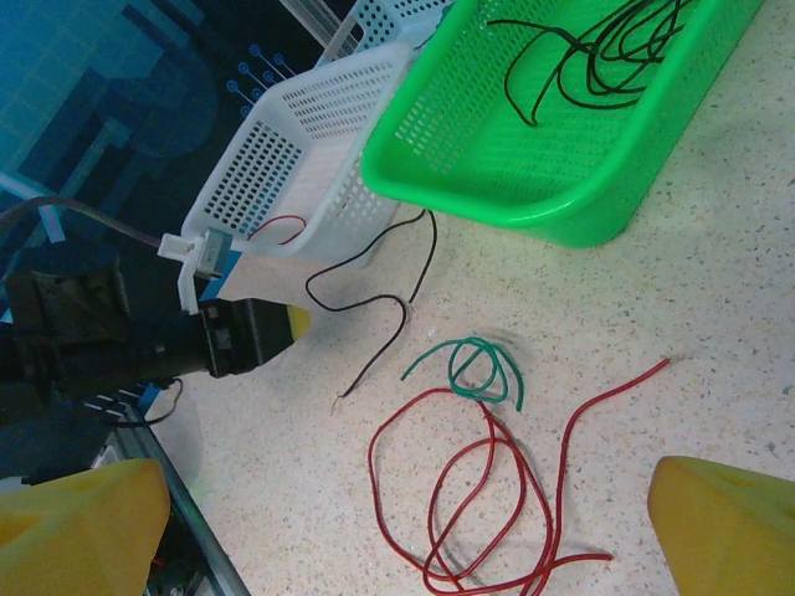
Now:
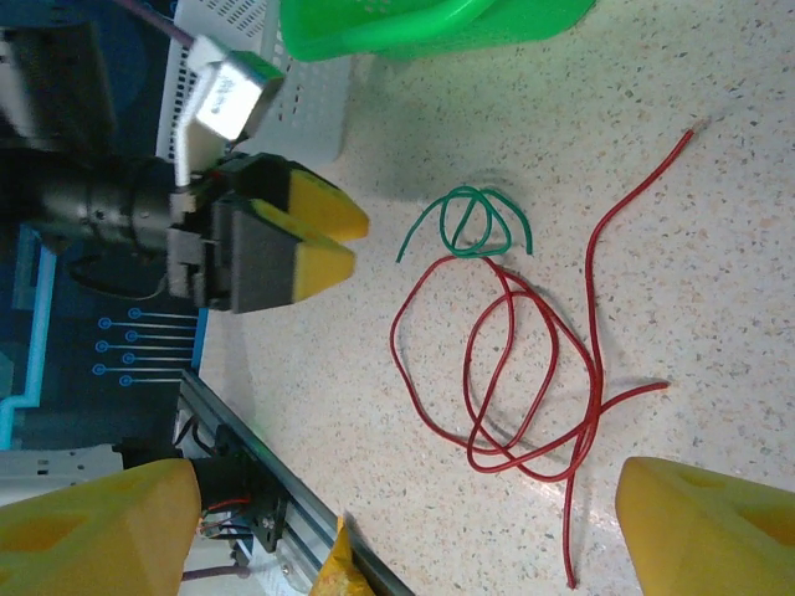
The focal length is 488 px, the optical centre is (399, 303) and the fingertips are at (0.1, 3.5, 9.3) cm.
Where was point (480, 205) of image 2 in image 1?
[486, 356]
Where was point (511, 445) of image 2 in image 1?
[461, 576]
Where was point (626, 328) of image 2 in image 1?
[586, 499]
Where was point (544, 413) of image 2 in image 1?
[498, 555]
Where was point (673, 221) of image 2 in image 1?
[641, 423]
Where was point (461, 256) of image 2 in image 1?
[458, 393]
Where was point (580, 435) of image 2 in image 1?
[527, 584]
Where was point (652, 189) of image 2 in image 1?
[630, 392]
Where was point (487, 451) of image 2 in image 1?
[437, 576]
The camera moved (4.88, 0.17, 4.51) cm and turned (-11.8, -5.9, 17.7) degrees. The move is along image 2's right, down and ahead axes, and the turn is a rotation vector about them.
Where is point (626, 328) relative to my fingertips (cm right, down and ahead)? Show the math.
Match in image 1: (586, 499)
Lens distortion: small
Corrected for the turn = (586, 499) rotated by (11.8, 5.9, -17.7) degrees = (672, 326)
Shift in x = 672 - 626 = 46 px
Pixels from centre = 672 - 399 = 273 px
Depth = (focal length * move right - pixels from centre * move ahead) / shift = (488 * 4.88 - 273 * 4.51) / 46 = (2381.44 - 1231.23) / 46 = 1150.21 / 46 = 25.0 cm
Right of the camera = (x - centre x) * depth / focal length = (626 - 399) * 25.0 / 488 = 11.6 cm
Down from the camera = (y - centre y) * depth / focal length = (328 - 303) * 25.0 / 488 = 1.3 cm
Offset = (right, down, depth) - fingertips = (11.6, 1.3, 25.0) - (0.1, 3.5, 9.3) = (11.5, -2.2, 15.7) cm
Between the fingers? no
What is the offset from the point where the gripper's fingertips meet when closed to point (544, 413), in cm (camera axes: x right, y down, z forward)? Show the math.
Match in image 1: (498, 555)
Lens distortion: small
Corrected for the turn = (498, 555) rotated by (11.8, 5.9, -17.7) degrees = (597, 399)
Shift in x = 597 - 544 = 53 px
Pixels from centre = 597 - 399 = 198 px
Depth = (focal length * move right - pixels from centre * move ahead) / shift = (488 * 4.88 - 198 * 4.51) / 53 = (2381.44 - 892.98) / 53 = 1488.46 / 53 = 28.1 cm
Right of the camera = (x - centre x) * depth / focal length = (544 - 399) * 28.1 / 488 = 8.3 cm
Down from the camera = (y - centre y) * depth / focal length = (413 - 303) * 28.1 / 488 = 6.3 cm
Offset = (right, down, depth) - fingertips = (8.3, 6.3, 28.1) - (0.1, 3.5, 9.3) = (8.2, 2.8, 18.8) cm
Between the fingers? no
